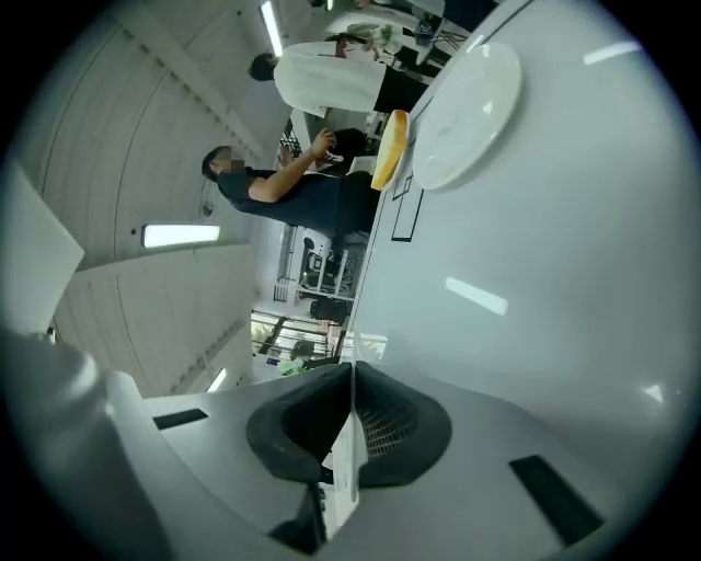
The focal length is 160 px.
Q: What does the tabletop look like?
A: White, smooth and glossy.
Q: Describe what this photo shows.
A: A fisheye view, turned on its side, looks past a gripper with dark, ridged pads toward a shiny white table holding a white plate and a yellow, bread-like or sponge-like item. Behind the table, people stand in a bright room, one in a dark shirt and another in a pale top. Long lights hang from a pale ceiling, and there are windows in the background.
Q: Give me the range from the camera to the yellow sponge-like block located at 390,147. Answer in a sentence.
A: The range from the camera to the yellow sponge-like block located at 390,147 is 193mm.
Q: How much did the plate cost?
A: The photo can't tell us that.
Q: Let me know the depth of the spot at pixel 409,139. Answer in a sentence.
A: The camera is separated from the spot at pixel 409,139 by 218mm.
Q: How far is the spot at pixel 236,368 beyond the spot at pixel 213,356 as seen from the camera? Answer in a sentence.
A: The spot at pixel 236,368 is more remote from the camera than the spot at pixel 213,356 by 1060mm.
